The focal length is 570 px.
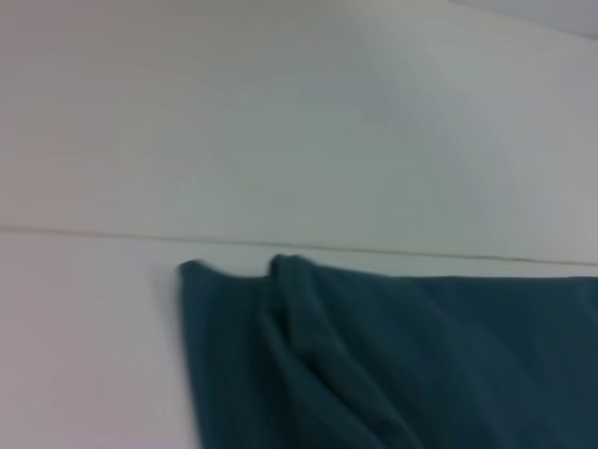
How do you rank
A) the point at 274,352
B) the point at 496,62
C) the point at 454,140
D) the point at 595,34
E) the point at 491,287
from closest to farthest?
the point at 274,352, the point at 491,287, the point at 454,140, the point at 496,62, the point at 595,34

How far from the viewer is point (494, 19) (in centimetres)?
90.3

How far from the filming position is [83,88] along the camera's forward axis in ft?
1.314

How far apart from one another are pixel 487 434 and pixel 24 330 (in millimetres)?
214

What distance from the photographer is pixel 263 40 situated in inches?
22.14

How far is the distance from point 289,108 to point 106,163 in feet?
0.572

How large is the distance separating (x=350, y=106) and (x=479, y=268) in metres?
0.203

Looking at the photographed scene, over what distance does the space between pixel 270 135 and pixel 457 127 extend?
0.685 feet

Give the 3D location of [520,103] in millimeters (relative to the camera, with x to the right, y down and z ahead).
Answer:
(256, -141, 647)

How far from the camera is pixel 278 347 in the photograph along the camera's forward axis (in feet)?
0.898

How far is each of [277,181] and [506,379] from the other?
184mm

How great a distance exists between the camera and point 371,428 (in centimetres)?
25.4

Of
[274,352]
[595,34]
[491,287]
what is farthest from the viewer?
[595,34]

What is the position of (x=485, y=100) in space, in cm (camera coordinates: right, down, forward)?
(20.7, -13.8, 61.9)

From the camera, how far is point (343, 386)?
26.7 centimetres

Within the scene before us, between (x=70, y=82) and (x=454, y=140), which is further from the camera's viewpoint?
(x=454, y=140)

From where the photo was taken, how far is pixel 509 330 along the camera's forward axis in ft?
1.099

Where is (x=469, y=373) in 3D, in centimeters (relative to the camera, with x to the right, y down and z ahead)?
(9.2, 7.6, 29.8)

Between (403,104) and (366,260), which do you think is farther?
(403,104)

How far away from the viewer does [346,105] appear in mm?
508

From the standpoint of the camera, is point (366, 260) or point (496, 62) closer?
point (366, 260)

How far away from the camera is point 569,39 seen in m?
0.949

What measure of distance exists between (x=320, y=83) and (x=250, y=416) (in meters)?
0.359
